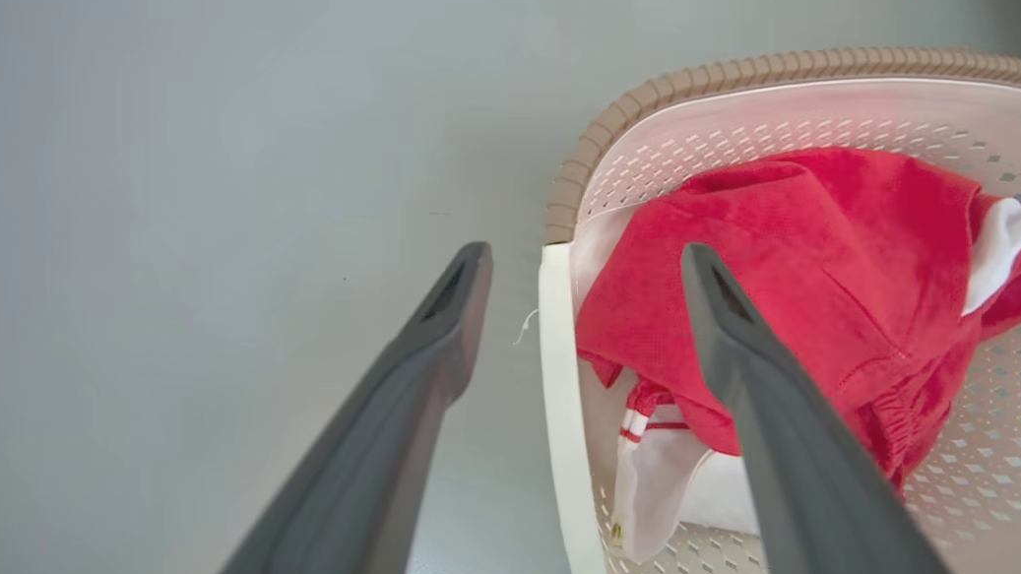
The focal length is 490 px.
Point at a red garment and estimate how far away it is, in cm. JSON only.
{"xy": [840, 228], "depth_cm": 22.3}
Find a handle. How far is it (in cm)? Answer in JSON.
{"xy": [849, 550], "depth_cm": 5.3}
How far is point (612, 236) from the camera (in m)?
0.263
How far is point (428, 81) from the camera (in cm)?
30.5
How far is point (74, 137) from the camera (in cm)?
25.6
